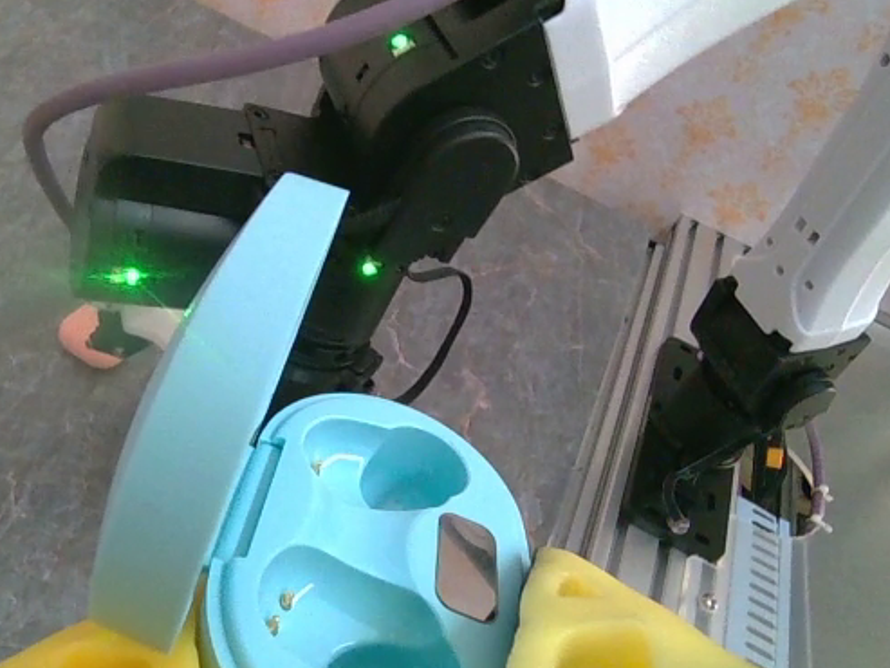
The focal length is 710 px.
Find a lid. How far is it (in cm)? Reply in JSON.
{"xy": [212, 432], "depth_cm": 5.9}
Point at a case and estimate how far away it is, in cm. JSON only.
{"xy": [374, 576], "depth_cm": 8.3}
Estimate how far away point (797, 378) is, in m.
0.42
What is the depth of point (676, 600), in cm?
43.9
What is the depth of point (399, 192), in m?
0.22
